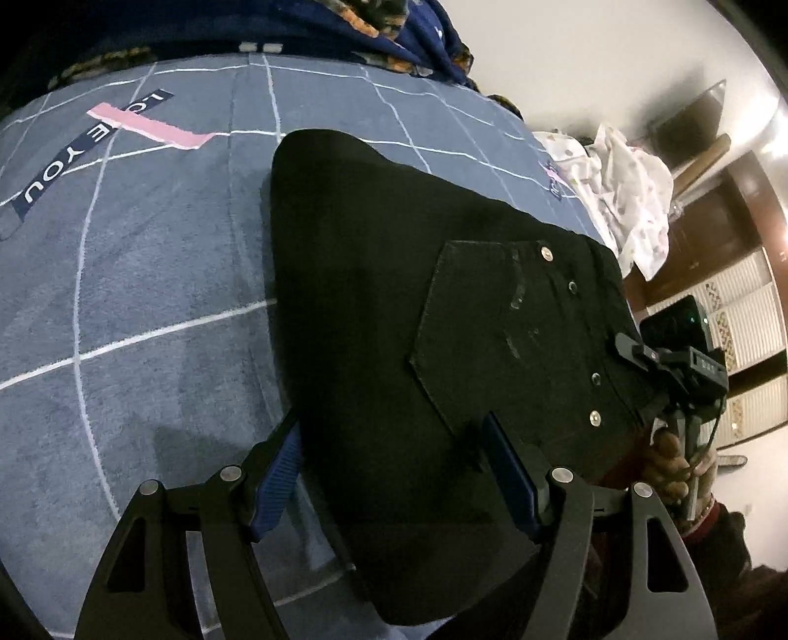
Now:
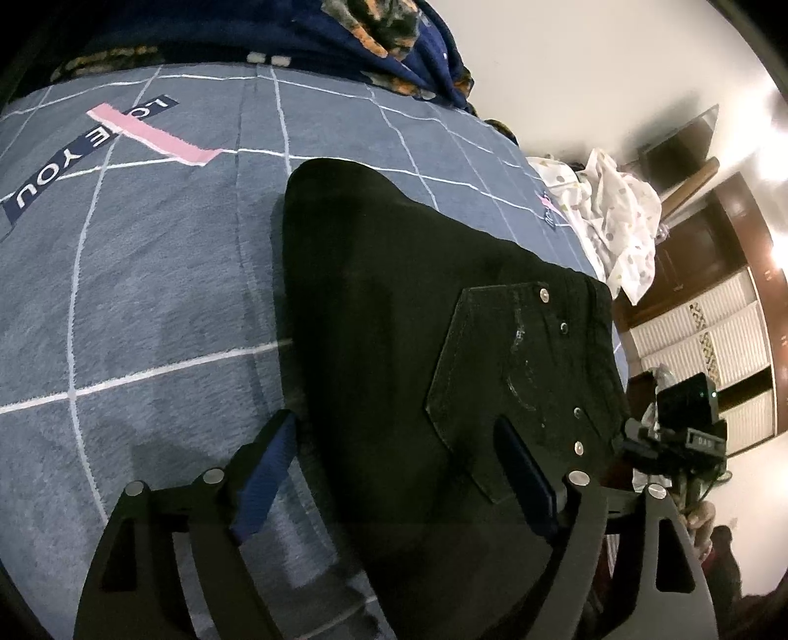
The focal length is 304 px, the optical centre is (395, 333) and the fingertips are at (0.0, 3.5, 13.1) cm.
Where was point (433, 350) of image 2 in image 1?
[416, 303]
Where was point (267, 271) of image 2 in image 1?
[256, 237]
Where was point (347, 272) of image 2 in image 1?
[325, 231]
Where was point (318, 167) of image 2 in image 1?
[298, 136]
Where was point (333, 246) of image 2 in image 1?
[313, 209]
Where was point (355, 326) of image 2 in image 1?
[333, 280]
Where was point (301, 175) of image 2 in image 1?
[283, 146]
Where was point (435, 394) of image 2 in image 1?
[420, 348]
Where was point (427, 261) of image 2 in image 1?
[407, 220]
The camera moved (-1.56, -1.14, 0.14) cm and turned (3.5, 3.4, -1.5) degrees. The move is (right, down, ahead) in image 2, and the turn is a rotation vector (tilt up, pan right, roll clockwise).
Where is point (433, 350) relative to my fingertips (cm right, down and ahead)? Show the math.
Same point in image 1: (416, 303)
Lens distortion: small
Corrected for the turn = (416, 303) rotated by (-3.5, -3.4, 1.5) degrees = (398, 322)
Parallax in x = 398 - 433 = -35 px
Pixels from centre = 398 - 395 = 3 px
Depth = (focal length * move right - pixels from centre * move ahead) / parallax = (304 * (-1.56) - 3 * 0.14) / (-35) = (-474.24 - 0.42) / (-35) = -474.66 / (-35) = 13.6 cm
Right of the camera = (x - centre x) * depth / focal length = (433 - 395) * 13.6 / 304 = 1.7 cm
Down from the camera = (y - centre y) * depth / focal length = (350 - 333) * 13.6 / 304 = 0.8 cm
Offset = (right, down, depth) - fingertips = (1.7, 0.8, 13.6) - (0.0, 3.5, 13.1) = (1.7, -2.7, 0.5) cm
Would closing now pinch that exact spot? no
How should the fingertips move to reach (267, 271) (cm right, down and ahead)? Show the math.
Same point in image 1: (256, 237)
Lens distortion: too large to triangulate
Depth by eye ~ 13.2 cm
Right of the camera ~ -6.0 cm
Down from the camera ~ -2.9 cm
Offset = (right, down, depth) - fingertips = (-6.0, -2.9, 13.2) - (0.0, 3.5, 13.1) = (-6.0, -6.4, 0.1) cm
Would closing now pinch that exact spot? no
